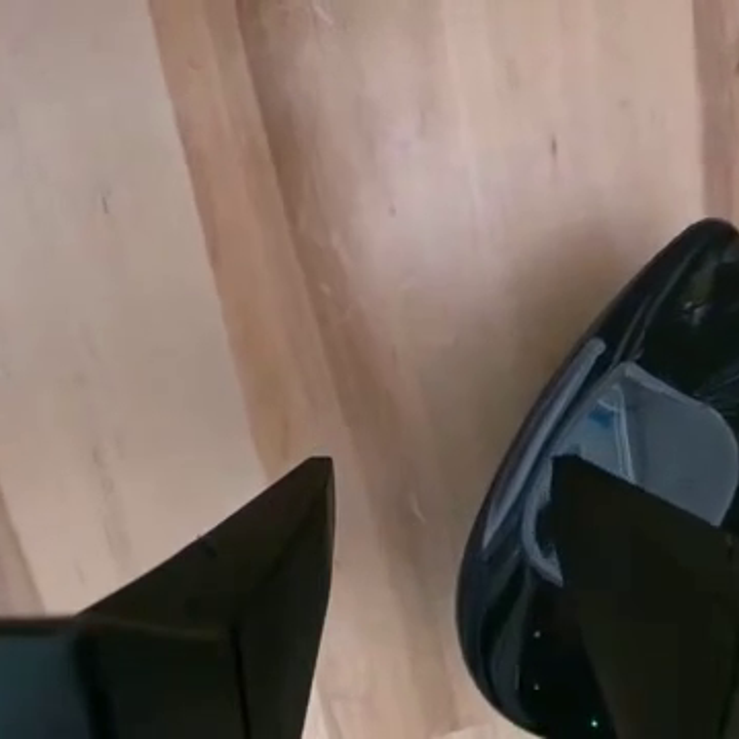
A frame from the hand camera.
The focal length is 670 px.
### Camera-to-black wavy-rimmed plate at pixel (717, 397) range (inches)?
4.5

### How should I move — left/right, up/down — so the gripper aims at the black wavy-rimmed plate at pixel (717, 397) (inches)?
right by 1.9; up by 0.5

